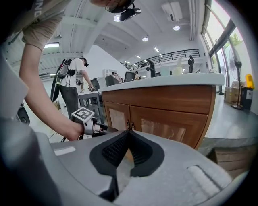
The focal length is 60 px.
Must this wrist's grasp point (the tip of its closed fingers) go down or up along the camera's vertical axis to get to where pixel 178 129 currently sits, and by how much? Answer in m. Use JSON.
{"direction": "down", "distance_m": 0.036}

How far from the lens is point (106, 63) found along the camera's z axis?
10.992 feet

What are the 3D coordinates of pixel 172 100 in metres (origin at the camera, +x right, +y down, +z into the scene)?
(0.119, -0.001, 0.146)

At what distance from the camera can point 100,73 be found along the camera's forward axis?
3.142 m

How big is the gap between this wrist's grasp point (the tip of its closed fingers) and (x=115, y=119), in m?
0.300

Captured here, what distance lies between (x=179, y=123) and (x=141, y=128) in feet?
0.490

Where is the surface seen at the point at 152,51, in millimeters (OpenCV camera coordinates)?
(2336, -4948, 4885)

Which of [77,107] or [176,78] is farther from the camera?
[77,107]

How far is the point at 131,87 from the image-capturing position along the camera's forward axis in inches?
8.36

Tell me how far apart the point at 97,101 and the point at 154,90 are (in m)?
1.242

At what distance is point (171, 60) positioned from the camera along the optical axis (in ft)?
12.801

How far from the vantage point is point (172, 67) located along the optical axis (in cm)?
413.0

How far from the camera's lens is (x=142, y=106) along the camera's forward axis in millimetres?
219

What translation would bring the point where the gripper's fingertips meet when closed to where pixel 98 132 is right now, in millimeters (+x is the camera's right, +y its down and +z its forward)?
(-100, 57, 82)

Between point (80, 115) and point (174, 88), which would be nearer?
point (174, 88)

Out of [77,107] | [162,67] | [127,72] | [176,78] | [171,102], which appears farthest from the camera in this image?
[127,72]

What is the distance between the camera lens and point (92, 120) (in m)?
0.201

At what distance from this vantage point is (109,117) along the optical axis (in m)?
0.441

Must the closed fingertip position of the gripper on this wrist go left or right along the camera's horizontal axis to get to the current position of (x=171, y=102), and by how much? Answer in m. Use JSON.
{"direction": "right", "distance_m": 0.123}

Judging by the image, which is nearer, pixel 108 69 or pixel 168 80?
pixel 168 80

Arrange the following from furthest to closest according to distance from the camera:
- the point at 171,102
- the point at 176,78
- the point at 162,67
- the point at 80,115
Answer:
the point at 162,67 → the point at 80,115 → the point at 171,102 → the point at 176,78

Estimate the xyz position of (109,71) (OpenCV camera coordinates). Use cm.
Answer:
(-121.7, -187.4, 352.6)

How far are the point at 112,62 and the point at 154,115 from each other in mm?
4614

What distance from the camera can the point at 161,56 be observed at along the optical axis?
4615 mm

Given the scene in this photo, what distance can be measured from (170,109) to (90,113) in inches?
10.81

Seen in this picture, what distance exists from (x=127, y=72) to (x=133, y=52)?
6.100 meters

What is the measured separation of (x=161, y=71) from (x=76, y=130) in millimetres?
572
